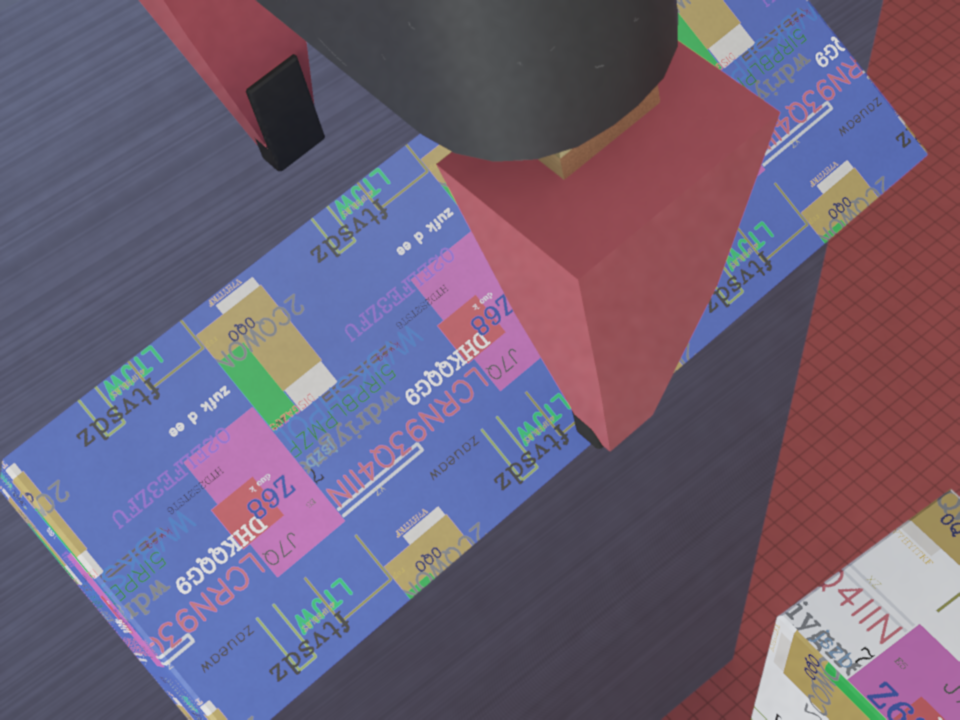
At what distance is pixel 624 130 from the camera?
30.5 cm

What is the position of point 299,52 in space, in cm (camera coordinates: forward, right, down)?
(42.3, -3.8, -6.4)

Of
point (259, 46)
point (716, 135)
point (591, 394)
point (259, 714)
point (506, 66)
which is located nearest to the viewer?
point (506, 66)

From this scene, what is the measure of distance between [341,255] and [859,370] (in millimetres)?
1468

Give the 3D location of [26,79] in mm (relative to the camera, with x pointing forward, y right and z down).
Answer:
(660, -147, -91)

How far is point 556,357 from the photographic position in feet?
1.15

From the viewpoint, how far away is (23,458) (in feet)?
1.23

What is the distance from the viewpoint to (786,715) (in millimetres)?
478

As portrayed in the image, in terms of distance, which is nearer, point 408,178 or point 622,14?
point 622,14

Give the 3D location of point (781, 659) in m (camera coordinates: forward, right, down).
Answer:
(0.464, 0.069, 0.068)

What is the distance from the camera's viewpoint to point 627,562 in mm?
1330

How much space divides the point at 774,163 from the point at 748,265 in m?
0.02

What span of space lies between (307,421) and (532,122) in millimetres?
118

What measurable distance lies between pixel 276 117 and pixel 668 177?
148 millimetres

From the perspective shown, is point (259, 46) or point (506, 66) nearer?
point (506, 66)

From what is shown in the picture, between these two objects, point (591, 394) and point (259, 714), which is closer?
point (591, 394)

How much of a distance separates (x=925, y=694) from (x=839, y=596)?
29 millimetres

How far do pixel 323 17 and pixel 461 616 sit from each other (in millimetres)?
917

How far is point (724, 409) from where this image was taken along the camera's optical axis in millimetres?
1279

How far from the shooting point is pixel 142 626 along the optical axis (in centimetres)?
37.5

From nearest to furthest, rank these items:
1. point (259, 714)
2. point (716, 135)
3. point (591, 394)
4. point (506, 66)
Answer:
point (506, 66)
point (716, 135)
point (591, 394)
point (259, 714)

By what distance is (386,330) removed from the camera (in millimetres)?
393

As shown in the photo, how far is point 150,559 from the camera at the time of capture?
0.38m
